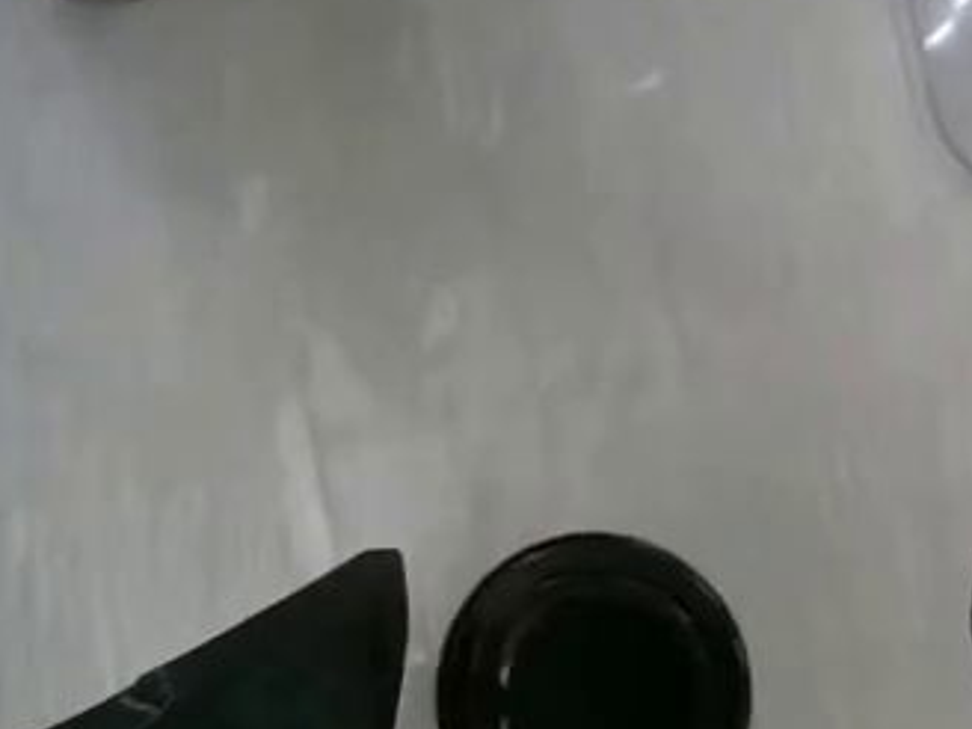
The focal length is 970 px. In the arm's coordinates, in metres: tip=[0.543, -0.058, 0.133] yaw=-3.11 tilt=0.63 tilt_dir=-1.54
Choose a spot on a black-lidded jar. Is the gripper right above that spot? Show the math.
Black-lidded jar: pixel (591, 691)
Going straight down, the gripper lands at: (696, 625)
Offset right in the image: about -0.015 m
Offset up in the image: about -0.009 m
Image right, in the arm's axes = (cos(yaw), sin(yaw)) = (cos(-3.11), sin(-3.11)) = (-1.000, -0.032)
Image up, in the arm's axes = (-sin(yaw), cos(yaw)) = (0.032, -1.000)
Move = offset right * image right + offset up * image up = -0.015 * (-1.000, -0.032) + (-0.009) * (0.032, -1.000) = (0.015, 0.009) m
Goal = tip + move = (0.543, -0.058) + (0.015, 0.009) = (0.558, -0.049) m
Distance to move = sqrt(0.015^2 + 0.009^2) = 0.017 m
Lined up (within 0.02 m)? 0.017 < 0.02, so yes
